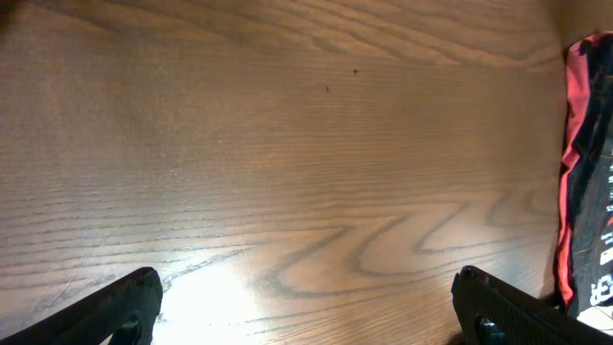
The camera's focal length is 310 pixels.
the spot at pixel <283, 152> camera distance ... 29.2 centimetres
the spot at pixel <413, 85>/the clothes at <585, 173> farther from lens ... The clothes at <585, 173>
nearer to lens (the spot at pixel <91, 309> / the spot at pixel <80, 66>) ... The spot at pixel <91, 309>
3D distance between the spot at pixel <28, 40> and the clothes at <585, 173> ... 73.8 centimetres
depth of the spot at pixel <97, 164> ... 22.7 centimetres
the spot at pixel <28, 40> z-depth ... 20.2 centimetres
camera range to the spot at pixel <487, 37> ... 40.4 centimetres
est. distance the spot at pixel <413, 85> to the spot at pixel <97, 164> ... 31.8 centimetres
